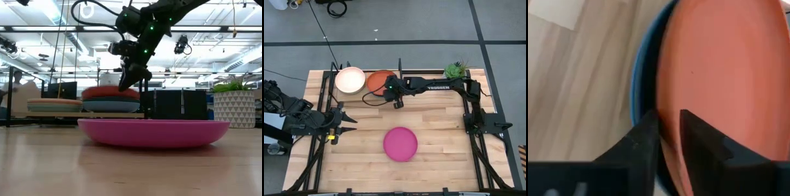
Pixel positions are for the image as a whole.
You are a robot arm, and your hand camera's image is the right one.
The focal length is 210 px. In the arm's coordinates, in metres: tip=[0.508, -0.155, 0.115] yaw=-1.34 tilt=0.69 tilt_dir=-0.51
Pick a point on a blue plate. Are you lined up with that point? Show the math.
Blue plate: at (643, 87)
Where the gripper would land if it went straight down: (671, 117)
Error right in the image ≈ -0.008 m
Error up in the image ≈ 0.016 m
Image right, in the arm's axes = (cos(yaw), sin(yaw)) = (cos(-1.34), sin(-1.34)) = (0.229, -0.973)
Image up, in the arm's axes = (-sin(yaw), cos(yaw)) = (0.973, 0.229)
Move = error right · image right + error up · image up = -0.008 · (0.229, -0.973) + 0.016 · (0.973, 0.229) = (0.014, 0.011) m
Target = tip + move = (0.508, -0.155) + (0.014, 0.011) = (0.522, -0.144) m
Distance to move = √(0.014² + 0.011²) = 0.018 m
Lined up (within 0.02 m)? 0.018 < 0.02, so yes
